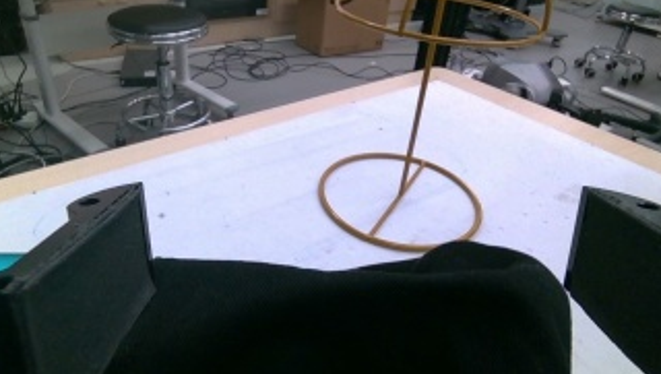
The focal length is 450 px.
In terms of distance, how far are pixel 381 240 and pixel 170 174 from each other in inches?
8.47

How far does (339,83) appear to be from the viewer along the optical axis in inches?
92.04

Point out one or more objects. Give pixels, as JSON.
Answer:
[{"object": "black cap", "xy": [341, 346]}]

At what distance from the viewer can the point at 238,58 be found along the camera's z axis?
2.499m

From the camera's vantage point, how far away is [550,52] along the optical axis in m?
3.237

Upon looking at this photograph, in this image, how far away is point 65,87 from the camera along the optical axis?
1.986 m

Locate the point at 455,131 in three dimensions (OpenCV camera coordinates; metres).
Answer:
(0.160, -0.072, 0.582)

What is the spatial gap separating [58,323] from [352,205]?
36.8 cm

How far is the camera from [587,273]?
9.2cm

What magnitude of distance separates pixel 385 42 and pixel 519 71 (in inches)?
48.50

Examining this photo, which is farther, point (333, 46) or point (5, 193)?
point (333, 46)

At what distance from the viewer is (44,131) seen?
163.9 cm

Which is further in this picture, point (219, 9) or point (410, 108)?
point (219, 9)

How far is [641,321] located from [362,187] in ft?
1.230

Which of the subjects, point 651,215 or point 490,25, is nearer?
point 651,215

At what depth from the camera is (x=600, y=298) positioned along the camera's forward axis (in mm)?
89

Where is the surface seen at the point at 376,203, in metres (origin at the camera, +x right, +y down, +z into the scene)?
(0.044, 0.015, 0.430)

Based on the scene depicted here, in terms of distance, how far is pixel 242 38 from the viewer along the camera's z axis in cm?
272.9
